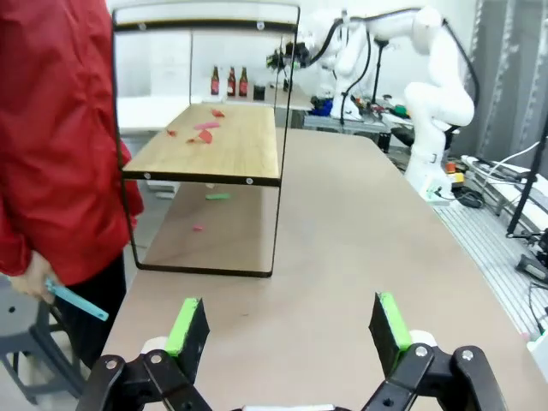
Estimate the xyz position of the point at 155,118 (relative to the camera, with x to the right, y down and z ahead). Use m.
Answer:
(-0.494, -0.368, 1.138)

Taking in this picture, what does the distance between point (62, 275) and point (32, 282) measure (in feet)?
0.22

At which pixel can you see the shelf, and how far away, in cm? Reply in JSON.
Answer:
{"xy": [244, 150], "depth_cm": 44.1}

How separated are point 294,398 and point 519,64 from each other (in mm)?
3430

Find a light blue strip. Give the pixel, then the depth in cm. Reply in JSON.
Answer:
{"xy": [77, 300], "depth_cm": 53.2}

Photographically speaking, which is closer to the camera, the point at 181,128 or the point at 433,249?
the point at 181,128

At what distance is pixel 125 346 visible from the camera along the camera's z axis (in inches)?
12.46

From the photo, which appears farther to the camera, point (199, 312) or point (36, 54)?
point (36, 54)

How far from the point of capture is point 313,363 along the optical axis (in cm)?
33.0

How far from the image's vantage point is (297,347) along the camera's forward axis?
349 mm

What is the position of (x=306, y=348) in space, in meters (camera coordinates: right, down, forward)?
(0.032, 0.165, 0.349)

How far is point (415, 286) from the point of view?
0.46 m

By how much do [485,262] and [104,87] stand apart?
1051mm

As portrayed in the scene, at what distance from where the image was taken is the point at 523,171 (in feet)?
3.91

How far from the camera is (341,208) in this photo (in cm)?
65.3

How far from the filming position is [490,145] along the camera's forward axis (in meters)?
2.81

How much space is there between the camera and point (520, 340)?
35.0 cm

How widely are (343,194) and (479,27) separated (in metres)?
3.51

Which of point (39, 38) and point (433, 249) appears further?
point (433, 249)
